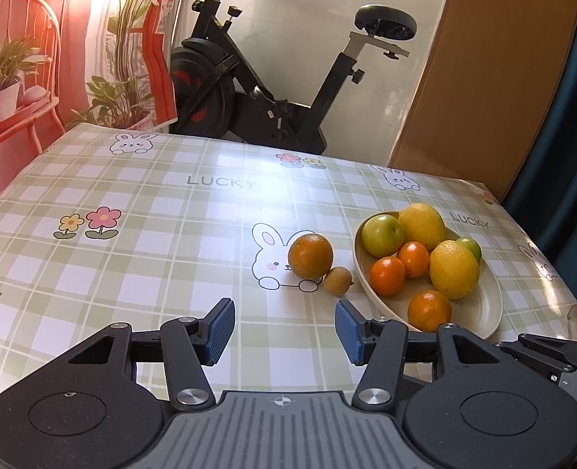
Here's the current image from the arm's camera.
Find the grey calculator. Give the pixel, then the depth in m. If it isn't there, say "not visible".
not visible
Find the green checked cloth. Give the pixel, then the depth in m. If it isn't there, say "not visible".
(125,242), 0.276 meters
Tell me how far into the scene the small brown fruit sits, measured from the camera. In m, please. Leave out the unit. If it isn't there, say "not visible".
0.275
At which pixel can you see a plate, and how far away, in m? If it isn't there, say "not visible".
(492,317), 0.272 meters
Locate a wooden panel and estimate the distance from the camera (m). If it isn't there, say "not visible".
(488,69), 0.490 meters
